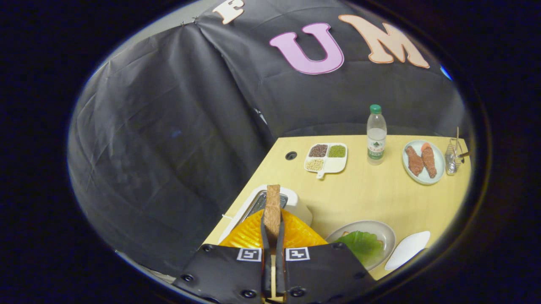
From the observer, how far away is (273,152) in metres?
0.713

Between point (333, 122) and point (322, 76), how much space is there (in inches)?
10.46

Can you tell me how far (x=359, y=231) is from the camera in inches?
9.18

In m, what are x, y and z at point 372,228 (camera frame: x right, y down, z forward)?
(0.238, 0.199, 0.228)

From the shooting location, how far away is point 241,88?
2.160ft

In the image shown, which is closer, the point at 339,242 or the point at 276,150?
the point at 339,242

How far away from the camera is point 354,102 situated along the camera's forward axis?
48.1cm

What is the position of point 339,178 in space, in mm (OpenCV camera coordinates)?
(213, 80, 419)

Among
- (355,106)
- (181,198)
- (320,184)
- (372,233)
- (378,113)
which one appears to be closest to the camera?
(372,233)

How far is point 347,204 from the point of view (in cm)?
33.3

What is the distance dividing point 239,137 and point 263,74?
417 mm

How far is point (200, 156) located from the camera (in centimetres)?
63.3

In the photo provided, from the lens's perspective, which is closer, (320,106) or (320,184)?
(320,184)

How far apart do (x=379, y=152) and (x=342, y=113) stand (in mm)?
306

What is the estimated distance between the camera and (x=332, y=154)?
1.620 ft

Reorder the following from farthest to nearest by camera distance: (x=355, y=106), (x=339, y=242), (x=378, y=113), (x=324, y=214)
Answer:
(x=355, y=106) > (x=324, y=214) > (x=378, y=113) > (x=339, y=242)

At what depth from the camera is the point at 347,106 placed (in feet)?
1.685

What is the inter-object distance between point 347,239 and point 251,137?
2.377ft

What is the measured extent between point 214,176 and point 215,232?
1.167 ft

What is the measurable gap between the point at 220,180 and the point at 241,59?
0.757m

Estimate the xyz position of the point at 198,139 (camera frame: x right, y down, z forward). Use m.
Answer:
(-0.381, -0.103, 0.618)

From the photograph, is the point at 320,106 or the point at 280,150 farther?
the point at 280,150

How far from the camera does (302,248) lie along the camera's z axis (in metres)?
0.066
